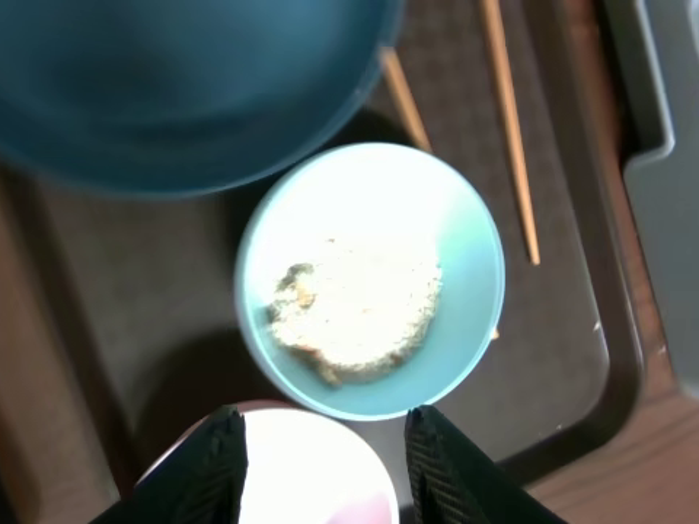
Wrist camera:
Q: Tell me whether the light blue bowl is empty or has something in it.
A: It has something in it.
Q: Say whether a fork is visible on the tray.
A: No, no fork is visible.
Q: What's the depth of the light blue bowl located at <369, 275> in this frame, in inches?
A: 9.3
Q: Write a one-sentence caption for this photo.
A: A gripper hovers over a brown tray holding bowls and wooden chopsticks.
